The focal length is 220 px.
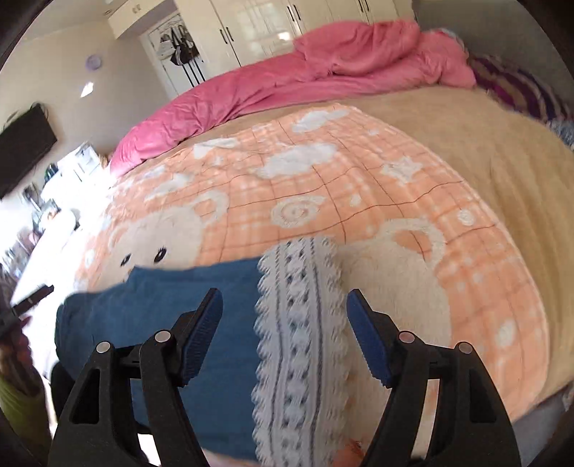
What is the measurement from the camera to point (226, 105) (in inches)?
28.67

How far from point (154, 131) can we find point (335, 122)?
2.587 feet

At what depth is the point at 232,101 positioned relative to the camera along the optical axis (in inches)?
28.18

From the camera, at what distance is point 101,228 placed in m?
0.52

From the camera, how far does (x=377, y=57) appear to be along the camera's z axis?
1.602 ft

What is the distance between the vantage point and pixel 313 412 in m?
0.11

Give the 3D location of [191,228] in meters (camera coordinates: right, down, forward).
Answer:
(-0.158, -0.009, 0.341)

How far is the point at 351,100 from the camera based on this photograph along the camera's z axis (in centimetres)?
56.5

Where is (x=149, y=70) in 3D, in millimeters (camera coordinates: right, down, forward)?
(-2069, -2474, 2148)

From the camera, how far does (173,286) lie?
0.781 ft

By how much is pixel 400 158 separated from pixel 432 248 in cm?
17.1

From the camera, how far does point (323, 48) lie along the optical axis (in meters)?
0.58

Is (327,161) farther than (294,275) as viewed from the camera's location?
Yes

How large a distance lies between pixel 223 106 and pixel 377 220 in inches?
30.43

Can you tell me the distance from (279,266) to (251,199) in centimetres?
17.3

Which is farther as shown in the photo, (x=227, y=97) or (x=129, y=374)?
(x=227, y=97)

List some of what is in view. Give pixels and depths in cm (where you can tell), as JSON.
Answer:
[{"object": "denim", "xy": [160, 299], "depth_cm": 23.3}, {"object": "lace hem", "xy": [301, 324]}]

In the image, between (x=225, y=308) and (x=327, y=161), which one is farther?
(x=327, y=161)
